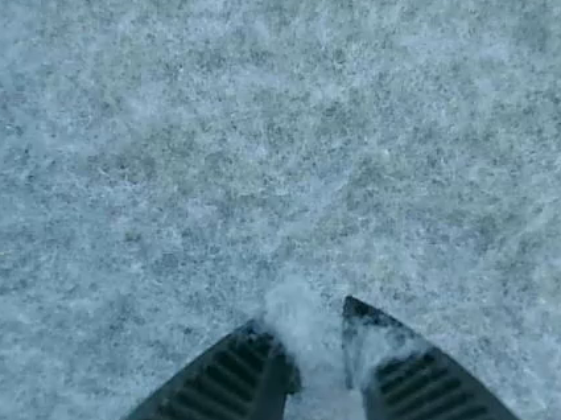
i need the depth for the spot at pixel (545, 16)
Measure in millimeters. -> 131 mm.
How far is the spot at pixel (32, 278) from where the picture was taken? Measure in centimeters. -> 14.7 cm.
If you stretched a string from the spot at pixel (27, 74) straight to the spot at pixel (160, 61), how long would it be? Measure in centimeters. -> 3.3 cm.
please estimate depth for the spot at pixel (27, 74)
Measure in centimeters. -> 15.2 cm.
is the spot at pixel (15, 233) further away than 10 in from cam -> Nope.
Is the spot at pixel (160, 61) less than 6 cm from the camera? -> Nope.
